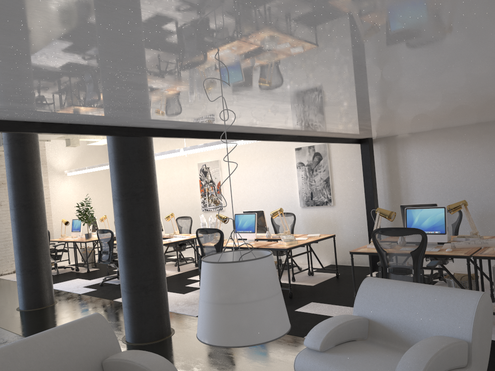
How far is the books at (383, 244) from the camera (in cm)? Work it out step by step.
Opposite edges: (367, 244), (398, 245)
Physical size ≈ 38.8 cm
Size in pixels = √((398 − 367)² + (245 − 244)²) = 31 px
Focal length ≈ 430 px
Depth = focal length × physical size / size in pixels = 430 × 38.8 / 31 = 538.2 cm
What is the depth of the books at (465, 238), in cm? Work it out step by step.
Opposite edges: (451, 238), (483, 237)
Physical size ≈ 39.9 cm
Size in pixels = √((483 − 451)² + (238 − 237)²) = 32 px
Depth = focal length × physical size / size in pixels = 430 × 39.9 / 32 = 536.2 cm
